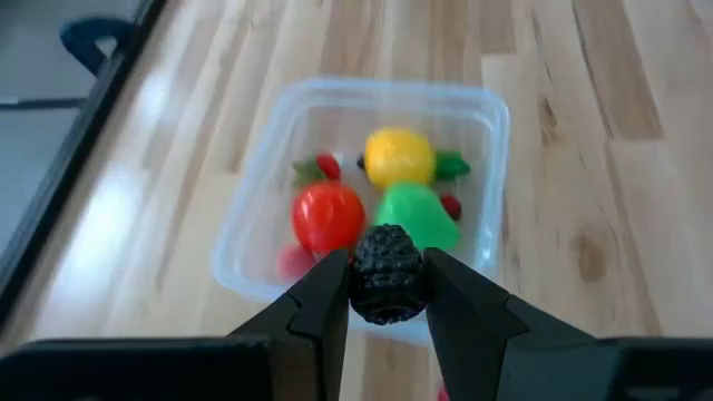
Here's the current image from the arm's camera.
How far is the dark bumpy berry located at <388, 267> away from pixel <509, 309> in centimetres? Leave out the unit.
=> 3.6
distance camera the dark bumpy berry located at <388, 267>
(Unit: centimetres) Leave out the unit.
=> 9.7
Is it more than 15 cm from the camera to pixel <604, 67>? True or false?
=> True.
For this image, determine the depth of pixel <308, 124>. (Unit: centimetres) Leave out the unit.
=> 35.5
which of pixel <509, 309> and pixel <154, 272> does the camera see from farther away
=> pixel <154, 272>
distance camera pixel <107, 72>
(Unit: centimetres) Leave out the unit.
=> 42.2
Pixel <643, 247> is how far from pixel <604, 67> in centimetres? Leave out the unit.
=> 17.1
